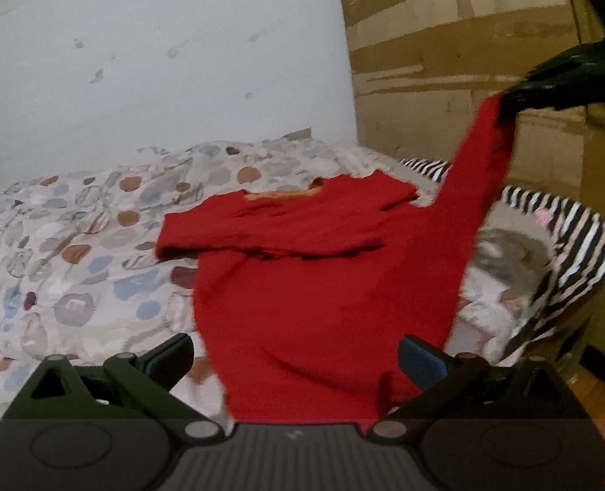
[request] Give a pixel on the soft red knit shirt, and its distance along the optical axis in centimetres. Return JSON.
[reply] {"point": [318, 287], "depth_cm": 32.5}
[request] What's the as-the-crow-flies distance from pixel (26, 211) to pixel (139, 396)? In centimetres, please. Return JSON.
[reply] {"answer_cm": 80.3}
[request] Using depth, how far is pixel (367, 142) from the spotted-quilt bed near (67, 235)? In centimetres, please. Return JSON.
[reply] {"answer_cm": 156.6}
